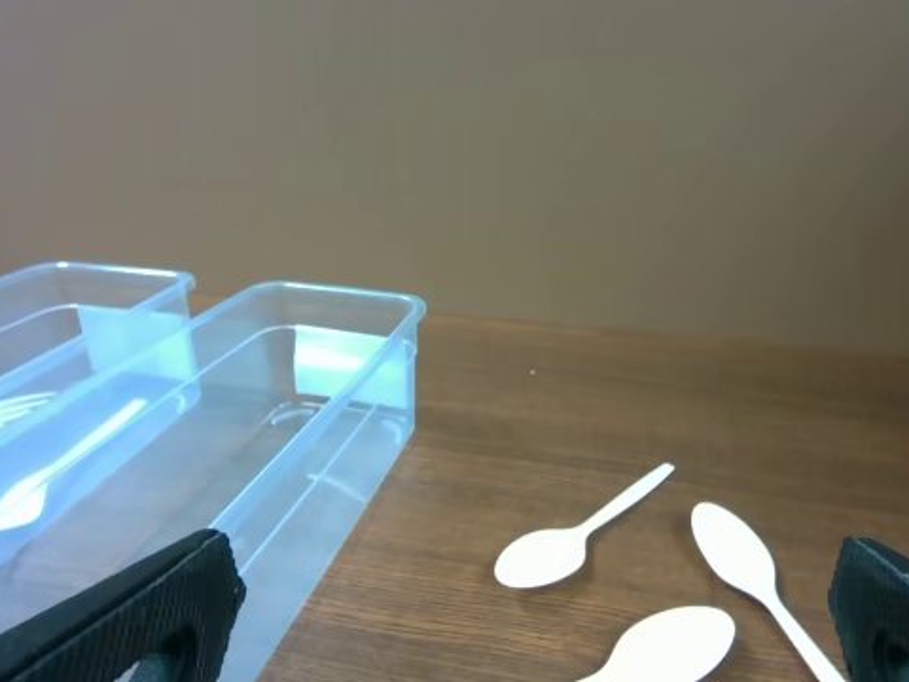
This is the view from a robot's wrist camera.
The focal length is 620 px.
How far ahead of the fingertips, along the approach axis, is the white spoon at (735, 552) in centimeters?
19.4 cm.
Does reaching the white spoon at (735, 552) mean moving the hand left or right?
Right.
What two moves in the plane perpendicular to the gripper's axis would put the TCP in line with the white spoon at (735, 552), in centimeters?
11.3 cm to the right and 18.3 cm down.
